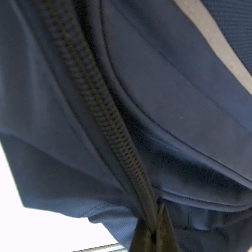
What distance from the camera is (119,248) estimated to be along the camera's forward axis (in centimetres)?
32.2

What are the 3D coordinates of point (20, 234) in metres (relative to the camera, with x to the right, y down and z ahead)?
(-0.121, 0.120, 0.215)

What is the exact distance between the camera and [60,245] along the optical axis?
0.823 ft

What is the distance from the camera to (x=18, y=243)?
22.0 cm

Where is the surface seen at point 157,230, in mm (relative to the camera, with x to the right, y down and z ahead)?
(15, 45, 73)

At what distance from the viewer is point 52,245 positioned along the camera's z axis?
245mm

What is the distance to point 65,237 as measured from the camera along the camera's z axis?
24.8 cm

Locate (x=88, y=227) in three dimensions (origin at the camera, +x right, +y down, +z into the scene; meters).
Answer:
(-0.055, 0.144, 0.257)

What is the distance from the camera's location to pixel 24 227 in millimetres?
212

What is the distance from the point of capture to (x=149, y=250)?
0.210 feet

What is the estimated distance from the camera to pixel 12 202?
0.191 meters

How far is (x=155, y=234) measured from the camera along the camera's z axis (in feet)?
0.238
